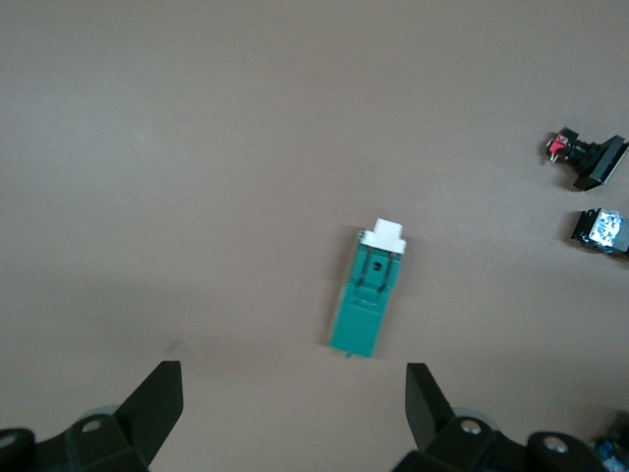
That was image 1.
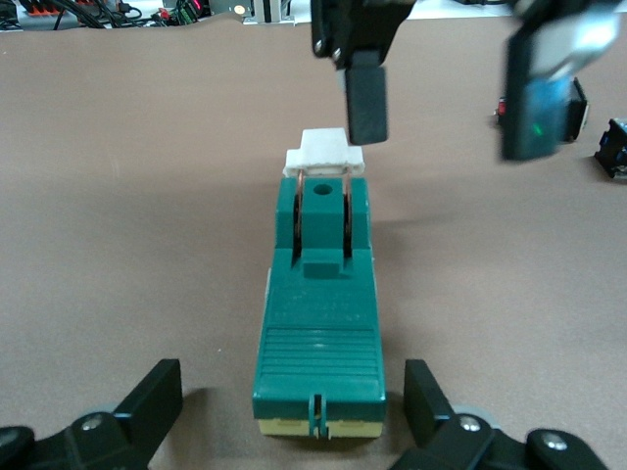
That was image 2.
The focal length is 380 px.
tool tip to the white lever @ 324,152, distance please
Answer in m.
0.110

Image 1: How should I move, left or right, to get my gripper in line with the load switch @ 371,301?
right

